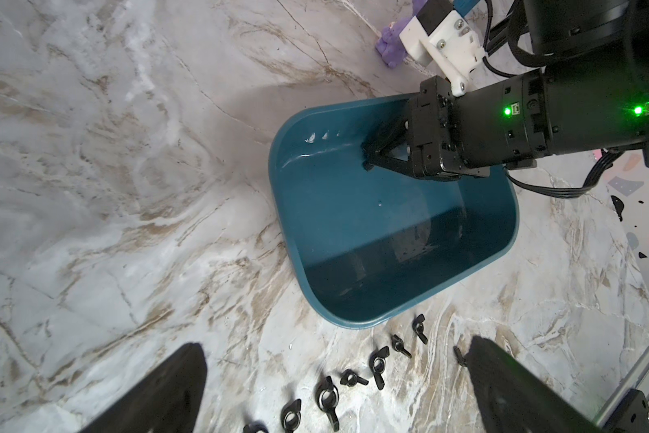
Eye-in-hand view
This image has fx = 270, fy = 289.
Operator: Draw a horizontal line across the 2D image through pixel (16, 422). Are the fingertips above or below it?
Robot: above
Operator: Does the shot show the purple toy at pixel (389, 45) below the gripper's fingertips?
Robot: no
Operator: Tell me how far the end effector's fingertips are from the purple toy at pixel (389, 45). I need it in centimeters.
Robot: 31.7 cm
